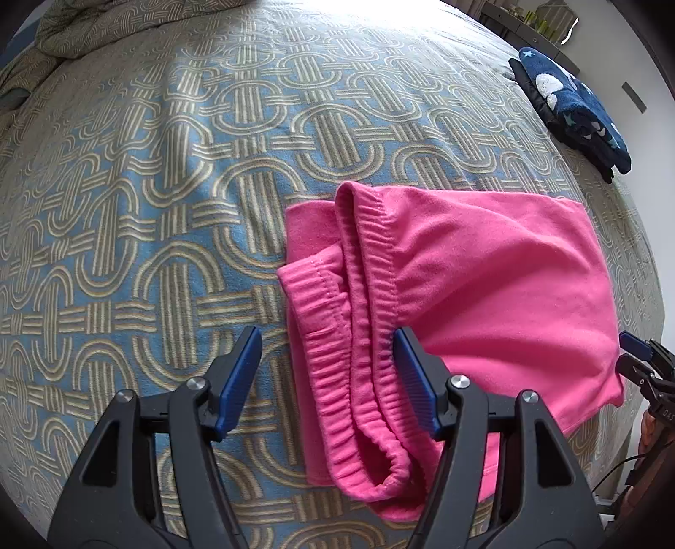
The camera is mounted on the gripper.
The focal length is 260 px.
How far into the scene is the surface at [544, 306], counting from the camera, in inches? 4.7
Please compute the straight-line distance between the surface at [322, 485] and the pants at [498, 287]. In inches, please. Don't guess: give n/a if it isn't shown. 5.6
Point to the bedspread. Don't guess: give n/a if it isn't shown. [148, 190]
